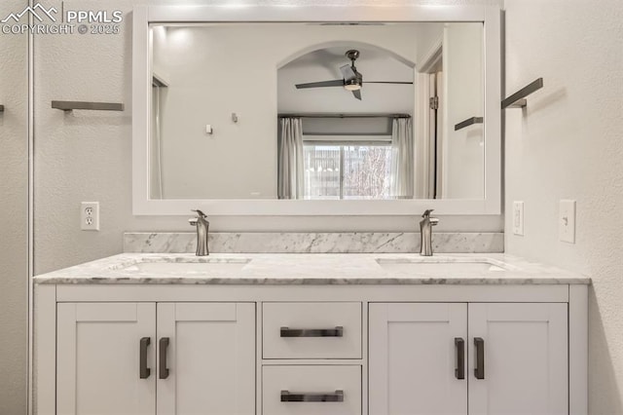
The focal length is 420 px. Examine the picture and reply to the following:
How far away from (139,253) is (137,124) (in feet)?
1.67

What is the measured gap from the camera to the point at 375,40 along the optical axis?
1.66m

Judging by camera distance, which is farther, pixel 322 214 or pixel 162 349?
pixel 322 214

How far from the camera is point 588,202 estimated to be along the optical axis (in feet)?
3.66

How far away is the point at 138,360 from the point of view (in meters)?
1.14

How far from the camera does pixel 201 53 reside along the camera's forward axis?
65.6 inches

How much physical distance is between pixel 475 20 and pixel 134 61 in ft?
4.44

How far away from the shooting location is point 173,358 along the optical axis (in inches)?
44.5

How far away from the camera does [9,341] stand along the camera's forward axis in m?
1.66

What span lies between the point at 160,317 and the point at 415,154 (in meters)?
1.09

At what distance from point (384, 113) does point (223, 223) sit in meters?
0.77

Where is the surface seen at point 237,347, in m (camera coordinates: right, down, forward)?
(-0.20, 0.37, 1.12)

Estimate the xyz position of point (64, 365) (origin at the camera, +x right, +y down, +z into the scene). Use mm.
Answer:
(-668, 428, 1136)

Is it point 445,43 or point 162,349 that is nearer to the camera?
point 162,349

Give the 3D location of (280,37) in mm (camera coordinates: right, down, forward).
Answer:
(-122, -676, 1668)

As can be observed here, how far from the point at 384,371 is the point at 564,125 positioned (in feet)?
2.87

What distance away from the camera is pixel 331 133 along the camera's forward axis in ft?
5.38

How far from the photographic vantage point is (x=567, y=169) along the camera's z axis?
1216 mm

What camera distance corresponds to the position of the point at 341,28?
1660mm

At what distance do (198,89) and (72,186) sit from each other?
0.63 m

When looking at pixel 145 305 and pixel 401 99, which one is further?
pixel 401 99
